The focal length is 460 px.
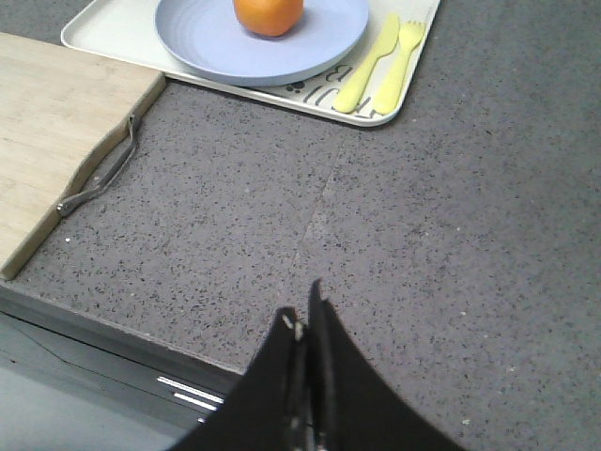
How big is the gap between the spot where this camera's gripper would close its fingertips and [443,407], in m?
0.218

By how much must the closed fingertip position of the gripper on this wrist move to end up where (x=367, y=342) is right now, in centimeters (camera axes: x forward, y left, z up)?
(20.2, -4.5, -5.6)

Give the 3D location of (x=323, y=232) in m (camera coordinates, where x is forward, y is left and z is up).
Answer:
(0.369, -0.021, -0.014)

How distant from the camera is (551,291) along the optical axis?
0.337 metres

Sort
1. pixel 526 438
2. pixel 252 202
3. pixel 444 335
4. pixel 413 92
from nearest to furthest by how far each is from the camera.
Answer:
1. pixel 526 438
2. pixel 444 335
3. pixel 252 202
4. pixel 413 92

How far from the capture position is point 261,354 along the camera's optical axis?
0.291ft

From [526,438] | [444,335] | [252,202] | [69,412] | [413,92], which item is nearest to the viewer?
[526,438]

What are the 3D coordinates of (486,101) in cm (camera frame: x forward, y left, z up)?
(45.1, -18.3, 10.9)

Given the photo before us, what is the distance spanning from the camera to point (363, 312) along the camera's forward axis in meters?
0.331

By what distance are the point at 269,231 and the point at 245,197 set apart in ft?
0.131

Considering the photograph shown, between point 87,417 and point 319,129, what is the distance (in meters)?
0.941

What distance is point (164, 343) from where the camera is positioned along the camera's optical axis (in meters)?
0.322

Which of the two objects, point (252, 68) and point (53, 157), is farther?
point (252, 68)

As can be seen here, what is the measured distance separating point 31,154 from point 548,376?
43.6 cm

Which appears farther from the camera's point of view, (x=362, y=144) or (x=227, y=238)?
(x=362, y=144)

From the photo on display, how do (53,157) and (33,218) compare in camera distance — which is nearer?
(33,218)

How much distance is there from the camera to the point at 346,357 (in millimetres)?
87

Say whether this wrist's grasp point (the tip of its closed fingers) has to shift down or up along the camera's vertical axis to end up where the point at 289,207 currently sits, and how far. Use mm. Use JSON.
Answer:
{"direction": "up", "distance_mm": 38}

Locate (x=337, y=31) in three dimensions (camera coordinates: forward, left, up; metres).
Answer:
(0.513, -0.044, 0.202)

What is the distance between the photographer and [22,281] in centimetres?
35.2

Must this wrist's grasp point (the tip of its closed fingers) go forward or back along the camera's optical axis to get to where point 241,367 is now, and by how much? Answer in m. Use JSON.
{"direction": "forward", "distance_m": 0.194}

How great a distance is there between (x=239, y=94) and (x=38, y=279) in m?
0.238

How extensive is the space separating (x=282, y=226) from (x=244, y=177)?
0.204 ft

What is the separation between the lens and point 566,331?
32.0cm

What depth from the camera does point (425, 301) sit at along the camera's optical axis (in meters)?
0.335

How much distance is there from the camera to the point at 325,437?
6.9cm

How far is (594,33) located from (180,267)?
1.649 ft
